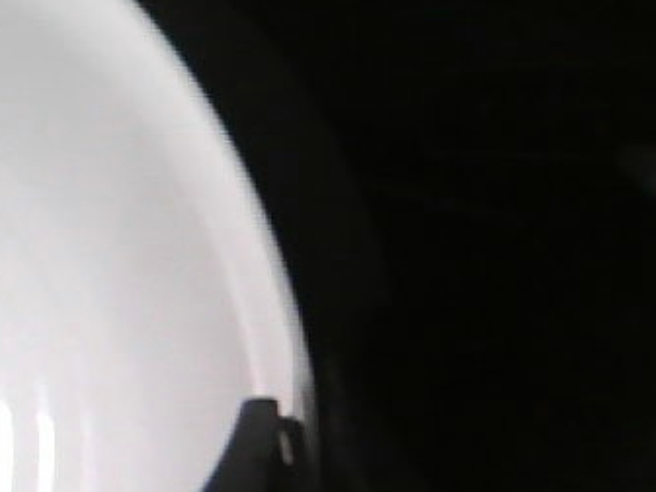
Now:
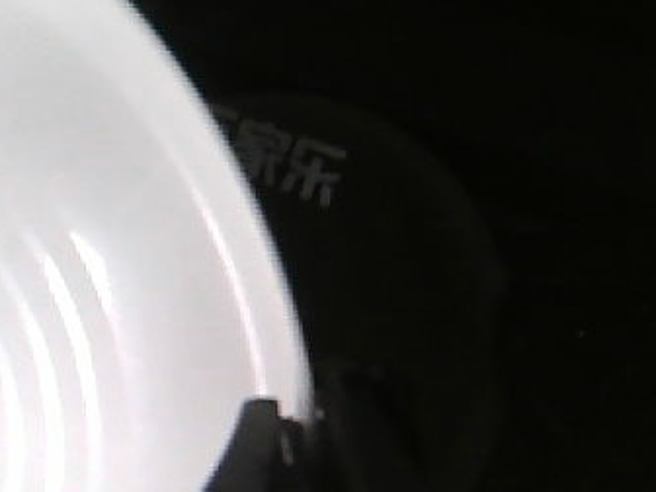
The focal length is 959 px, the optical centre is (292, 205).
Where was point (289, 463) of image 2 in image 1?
on the gripper
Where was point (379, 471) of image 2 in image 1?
on the gripper
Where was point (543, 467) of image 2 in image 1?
out of view
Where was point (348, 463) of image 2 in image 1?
on the gripper
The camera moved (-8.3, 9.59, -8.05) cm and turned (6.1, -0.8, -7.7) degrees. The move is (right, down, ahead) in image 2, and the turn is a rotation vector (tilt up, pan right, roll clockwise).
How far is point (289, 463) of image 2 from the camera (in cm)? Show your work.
Match in image 1: it moves with the camera, so can't triangulate
Estimated depth ~ 9.4 cm
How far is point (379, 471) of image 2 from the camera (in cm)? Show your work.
Match in image 1: it moves with the camera, so can't triangulate
Estimated depth ~ 8.6 cm
